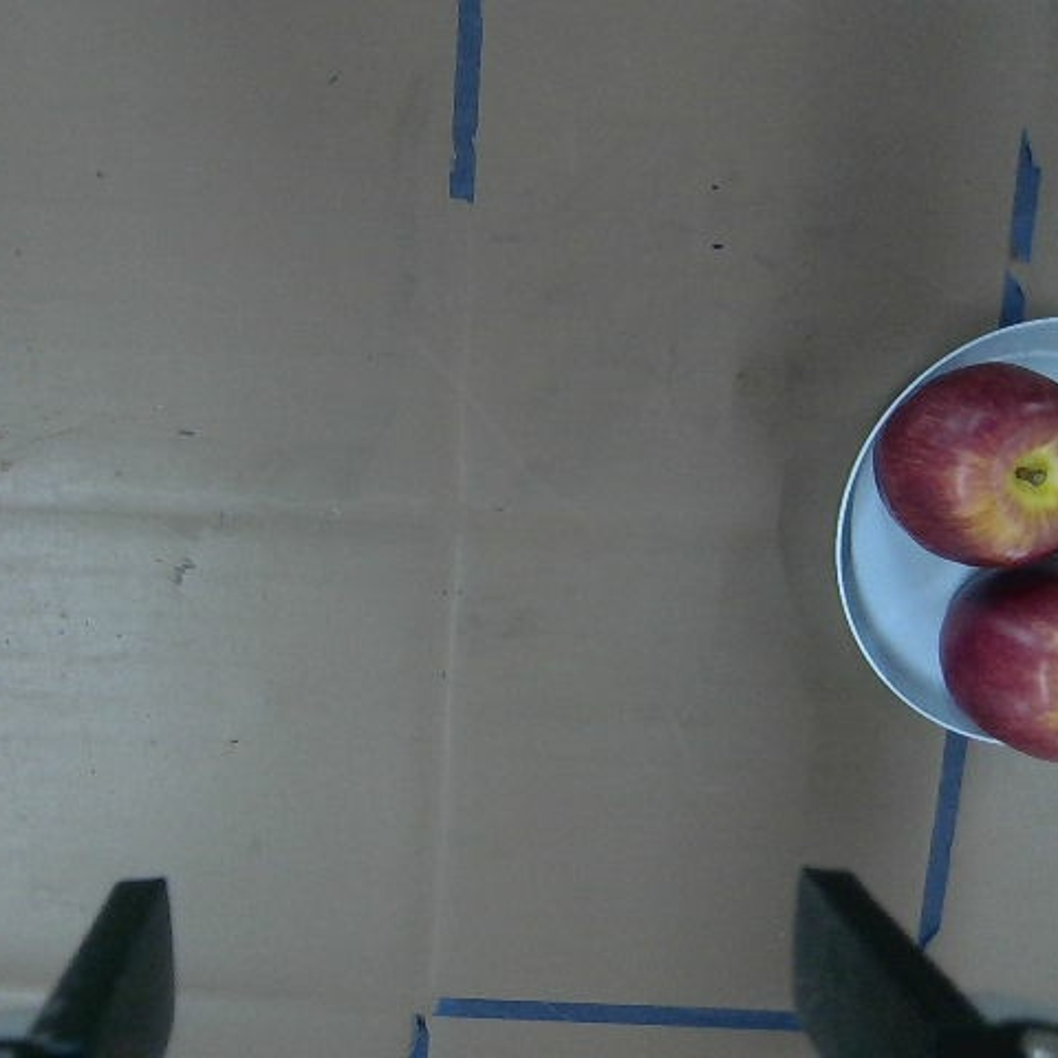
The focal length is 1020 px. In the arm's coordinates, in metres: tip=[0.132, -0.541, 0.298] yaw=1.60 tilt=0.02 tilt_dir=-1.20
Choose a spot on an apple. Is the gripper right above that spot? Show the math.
Apple: pixel (986, 461)
Spot straight below the gripper: (444, 592)
Error right in the image ~ 0.199 m
Error up in the image ~ 0.057 m
Image right, in the arm's axes = (cos(yaw), sin(yaw)) = (cos(1.60), sin(1.60)) = (-0.029, 1.000)
Image up, in the arm's axes = (-sin(yaw), cos(yaw)) = (-1.000, -0.029)
Move = error right * image right + error up * image up = 0.199 * (-0.029, 1.000) + 0.057 * (-1.000, -0.029) = (-0.063, 0.197) m
Target = tip + move = (0.132, -0.541) + (-0.063, 0.197) = (0.069, -0.344) m
Length of the move = sqrt((-0.063)**2 + 0.197**2) = 0.207 m
Lined up (within 0.02 m)? 0.207 >= 0.02, so no
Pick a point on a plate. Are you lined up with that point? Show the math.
Plate: pixel (898, 585)
Spot straight below the gripper: (444, 592)
Error right in the image ~ 0.199 m
Error up in the image ~ 0.000 m
Image right, in the arm's axes = (cos(yaw), sin(yaw)) = (cos(1.60), sin(1.60)) = (-0.029, 1.000)
Image up, in the arm's axes = (-sin(yaw), cos(yaw)) = (-1.000, -0.029)
Move = error right * image right + error up * image up = 0.199 * (-0.029, 1.000) + 0.000 * (-1.000, -0.029) = (-0.006, 0.199) m
Target = tip + move = (0.132, -0.541) + (-0.006, 0.199) = (0.126, -0.342) m
Length of the move = sqrt((-0.006)**2 + 0.199**2) = 0.199 m
Lined up (within 0.02 m)? 0.199 >= 0.02, so no
